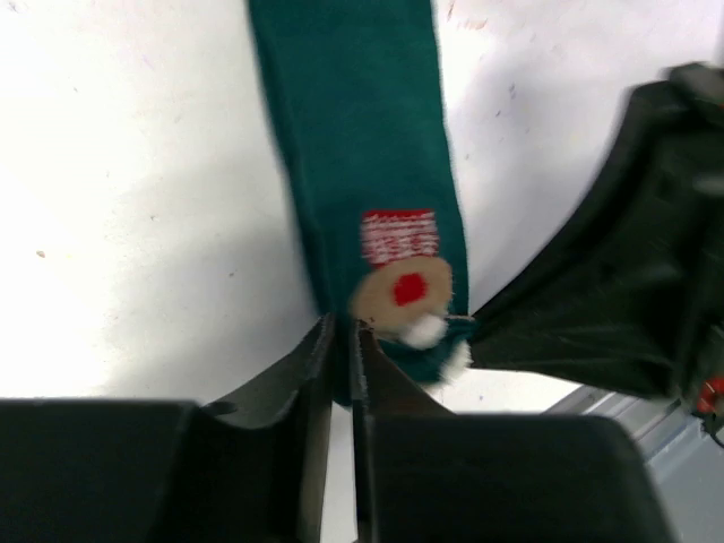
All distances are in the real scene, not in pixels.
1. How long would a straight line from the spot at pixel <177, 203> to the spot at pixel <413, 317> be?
About 0.10 meters.
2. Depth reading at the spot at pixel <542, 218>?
It's 0.25 meters away.
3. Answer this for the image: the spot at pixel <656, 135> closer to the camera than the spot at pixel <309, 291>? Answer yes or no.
yes
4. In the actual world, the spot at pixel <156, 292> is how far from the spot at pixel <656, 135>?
About 0.17 meters, straight-line.
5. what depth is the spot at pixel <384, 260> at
Roughly 0.18 meters.
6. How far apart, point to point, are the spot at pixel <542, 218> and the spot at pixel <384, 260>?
About 0.12 meters apart.
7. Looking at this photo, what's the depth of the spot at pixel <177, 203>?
Maybe 0.16 meters.
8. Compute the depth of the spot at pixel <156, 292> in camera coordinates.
It's roughly 0.16 meters from the lens.
